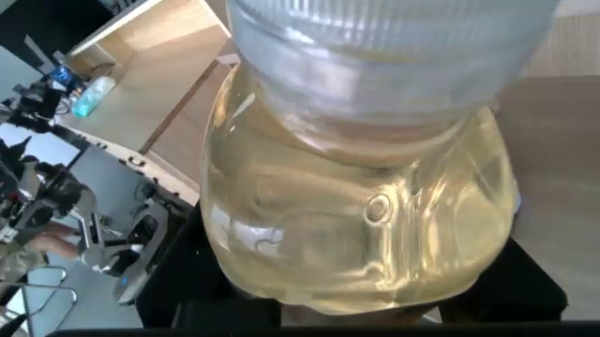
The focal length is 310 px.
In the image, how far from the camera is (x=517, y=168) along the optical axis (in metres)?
0.460

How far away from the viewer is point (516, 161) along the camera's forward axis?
0.465 m
